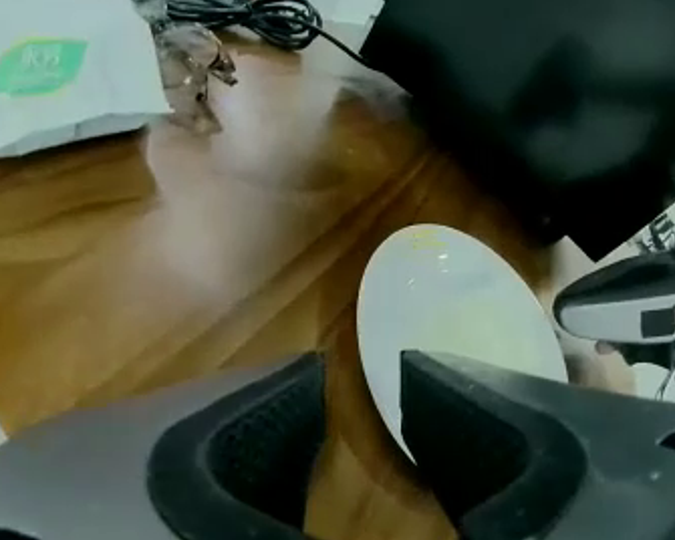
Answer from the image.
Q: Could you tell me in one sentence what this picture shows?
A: A two-jawed gripper reaches over a brown wood-grain surface with a white plate, a white packet with a green logo, a coiled black cable and a large black object around it.
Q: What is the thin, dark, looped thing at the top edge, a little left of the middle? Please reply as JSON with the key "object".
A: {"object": "coiled black cable"}
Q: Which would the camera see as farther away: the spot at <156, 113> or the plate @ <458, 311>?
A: plate @ <458, 311>
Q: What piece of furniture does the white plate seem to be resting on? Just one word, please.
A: Table
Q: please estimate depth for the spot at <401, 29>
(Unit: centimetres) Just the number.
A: 25.0
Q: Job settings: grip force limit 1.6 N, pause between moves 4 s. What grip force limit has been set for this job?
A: The grip force limit is 1.6 N.
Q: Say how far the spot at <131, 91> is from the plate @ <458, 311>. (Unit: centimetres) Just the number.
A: 21.1
